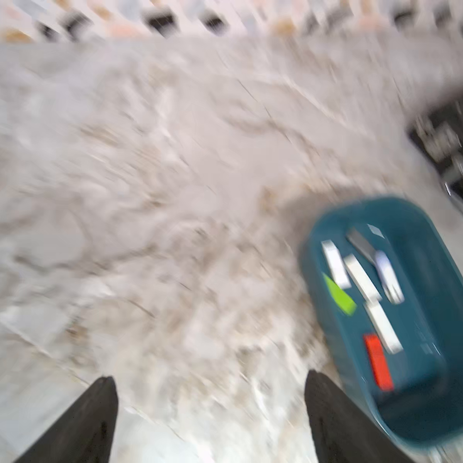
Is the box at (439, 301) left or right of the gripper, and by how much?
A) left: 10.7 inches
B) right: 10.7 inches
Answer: B
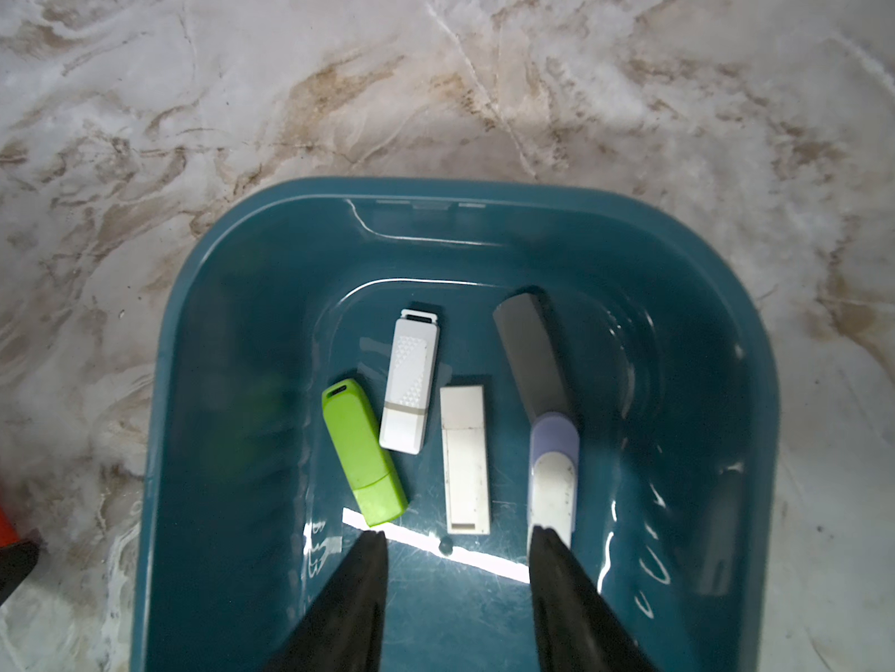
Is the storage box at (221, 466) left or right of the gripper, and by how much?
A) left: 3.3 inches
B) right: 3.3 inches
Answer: A
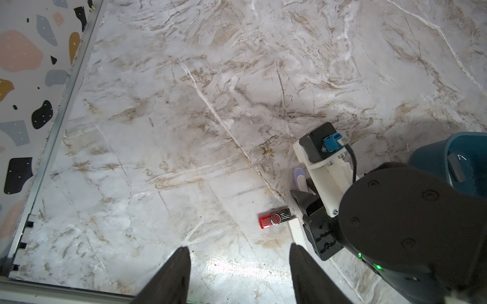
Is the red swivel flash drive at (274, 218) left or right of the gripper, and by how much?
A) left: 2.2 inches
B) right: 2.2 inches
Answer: B
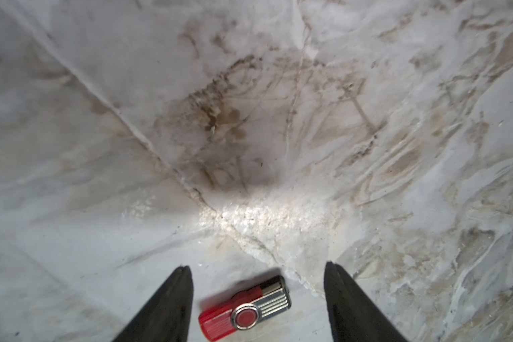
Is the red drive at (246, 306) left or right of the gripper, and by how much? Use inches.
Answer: left: 0.3 inches
